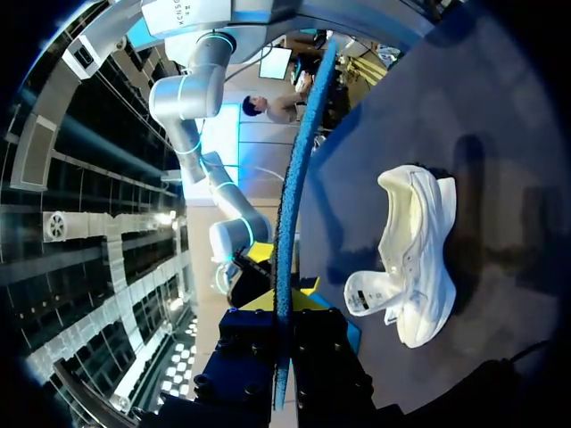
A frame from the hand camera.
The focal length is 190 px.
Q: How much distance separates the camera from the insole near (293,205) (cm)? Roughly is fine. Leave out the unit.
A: 8
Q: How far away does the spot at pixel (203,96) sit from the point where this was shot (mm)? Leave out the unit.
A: 331
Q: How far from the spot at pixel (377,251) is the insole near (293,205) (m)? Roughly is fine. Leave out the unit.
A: 0.40
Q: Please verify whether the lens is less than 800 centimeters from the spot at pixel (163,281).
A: yes
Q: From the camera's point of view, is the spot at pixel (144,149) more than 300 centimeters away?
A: yes
